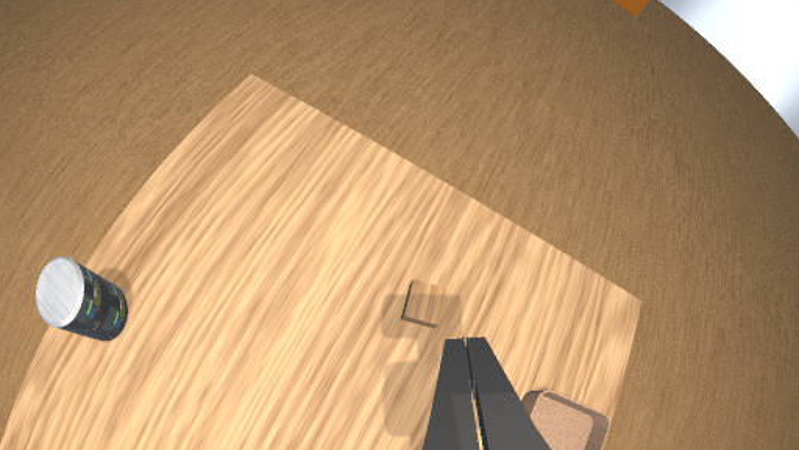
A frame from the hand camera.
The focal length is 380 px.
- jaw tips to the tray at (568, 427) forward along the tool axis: 219 mm
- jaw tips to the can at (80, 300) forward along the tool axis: 98 mm
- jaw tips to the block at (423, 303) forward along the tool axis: 268 mm
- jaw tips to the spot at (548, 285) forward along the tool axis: 347 mm
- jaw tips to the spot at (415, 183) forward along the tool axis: 396 mm
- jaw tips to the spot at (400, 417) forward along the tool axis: 197 mm
